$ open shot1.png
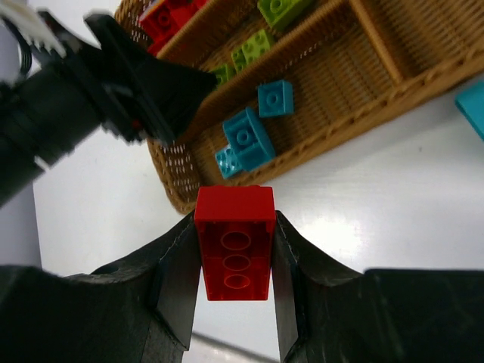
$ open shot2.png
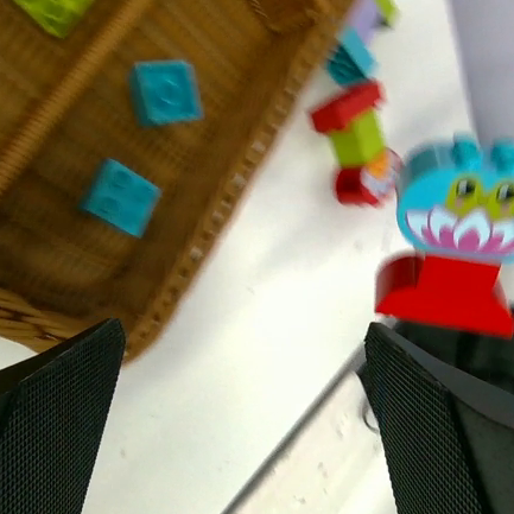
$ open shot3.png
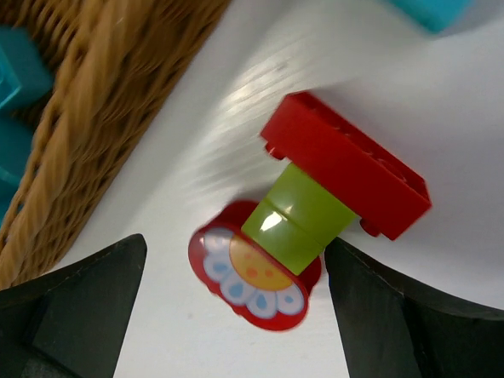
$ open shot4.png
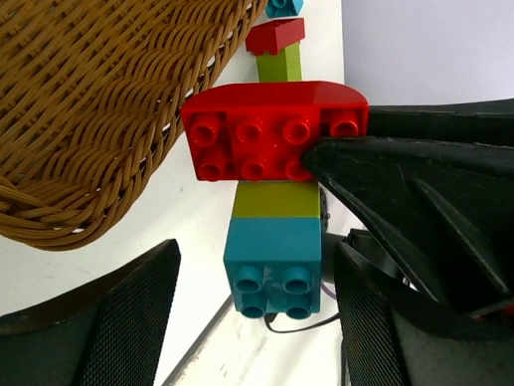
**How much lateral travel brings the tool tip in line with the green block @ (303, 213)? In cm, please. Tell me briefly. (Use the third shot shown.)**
2.8 centimeters to the right, approximately.

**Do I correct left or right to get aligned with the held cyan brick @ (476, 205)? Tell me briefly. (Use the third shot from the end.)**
Right, no doubt.

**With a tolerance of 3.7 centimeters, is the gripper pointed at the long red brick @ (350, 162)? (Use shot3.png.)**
No.

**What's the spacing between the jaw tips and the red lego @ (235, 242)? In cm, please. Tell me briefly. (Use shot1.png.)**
About 2.2 centimeters from the red lego @ (235, 242).

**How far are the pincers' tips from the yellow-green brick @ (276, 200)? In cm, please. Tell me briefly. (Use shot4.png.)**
About 2.2 centimeters from the yellow-green brick @ (276, 200).

